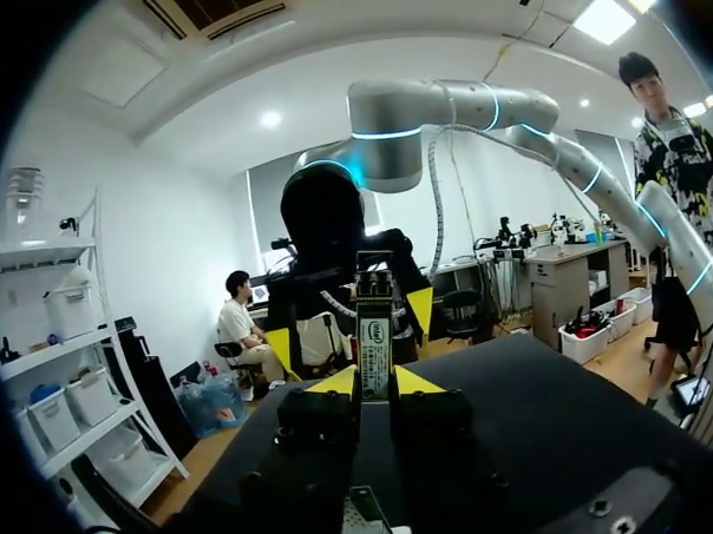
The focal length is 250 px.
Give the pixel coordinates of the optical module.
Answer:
(375,328)

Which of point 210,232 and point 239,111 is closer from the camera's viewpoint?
point 239,111

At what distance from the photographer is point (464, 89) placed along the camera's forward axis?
28.2 centimetres

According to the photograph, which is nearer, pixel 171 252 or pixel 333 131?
pixel 171 252

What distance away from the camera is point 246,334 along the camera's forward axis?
1.916m

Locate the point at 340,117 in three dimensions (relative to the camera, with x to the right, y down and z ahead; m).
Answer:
(-0.199, -1.633, 2.355)

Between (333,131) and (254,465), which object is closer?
(254,465)

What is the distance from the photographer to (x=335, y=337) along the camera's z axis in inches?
66.25

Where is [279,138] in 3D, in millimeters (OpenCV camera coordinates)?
(-908, -1477, 2492)

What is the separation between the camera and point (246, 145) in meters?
2.399

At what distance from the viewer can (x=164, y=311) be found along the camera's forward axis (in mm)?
1717

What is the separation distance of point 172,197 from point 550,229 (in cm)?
415.5

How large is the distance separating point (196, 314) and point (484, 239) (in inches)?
120.28

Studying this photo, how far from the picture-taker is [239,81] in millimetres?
1346

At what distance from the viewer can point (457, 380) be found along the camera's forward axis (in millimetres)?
431

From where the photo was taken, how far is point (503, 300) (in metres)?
2.403

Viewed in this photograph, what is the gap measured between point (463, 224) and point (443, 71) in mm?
1799

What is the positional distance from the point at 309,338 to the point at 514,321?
2096 mm
